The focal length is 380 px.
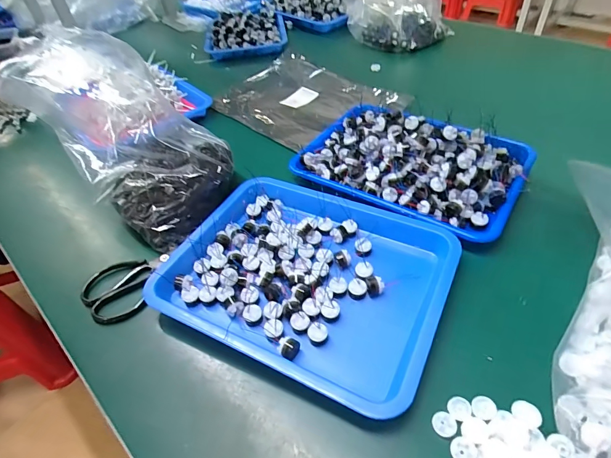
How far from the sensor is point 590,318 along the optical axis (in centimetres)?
41.2

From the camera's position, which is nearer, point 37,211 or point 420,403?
point 420,403

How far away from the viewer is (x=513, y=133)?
1.08 m

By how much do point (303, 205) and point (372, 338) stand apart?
8.20 inches

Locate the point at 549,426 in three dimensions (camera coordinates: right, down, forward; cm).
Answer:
(22.0, 17.8, 34.3)

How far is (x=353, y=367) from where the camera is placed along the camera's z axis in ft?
1.35

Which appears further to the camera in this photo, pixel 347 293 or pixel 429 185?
pixel 429 185

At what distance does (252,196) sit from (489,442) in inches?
17.02

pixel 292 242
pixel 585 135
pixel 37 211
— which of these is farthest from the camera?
pixel 585 135

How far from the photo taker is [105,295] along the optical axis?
494 millimetres

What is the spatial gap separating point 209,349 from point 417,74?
0.92 metres

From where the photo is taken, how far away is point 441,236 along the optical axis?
49.5 cm

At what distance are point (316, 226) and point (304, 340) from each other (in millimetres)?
168

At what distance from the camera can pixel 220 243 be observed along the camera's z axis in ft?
1.76

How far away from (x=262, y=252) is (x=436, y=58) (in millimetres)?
826

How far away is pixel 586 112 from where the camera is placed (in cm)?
100.8

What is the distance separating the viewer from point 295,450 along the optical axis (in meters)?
0.35

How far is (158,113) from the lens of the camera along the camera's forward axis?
32.50 inches

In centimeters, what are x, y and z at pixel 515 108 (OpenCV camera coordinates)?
(58.4, -33.6, 105.8)

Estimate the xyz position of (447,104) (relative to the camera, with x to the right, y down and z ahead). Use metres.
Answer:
(0.396, -0.346, 1.063)

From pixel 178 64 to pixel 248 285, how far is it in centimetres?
77.4

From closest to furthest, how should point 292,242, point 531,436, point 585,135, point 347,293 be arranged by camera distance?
point 531,436 < point 347,293 < point 292,242 < point 585,135

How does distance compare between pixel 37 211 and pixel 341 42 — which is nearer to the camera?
pixel 37 211
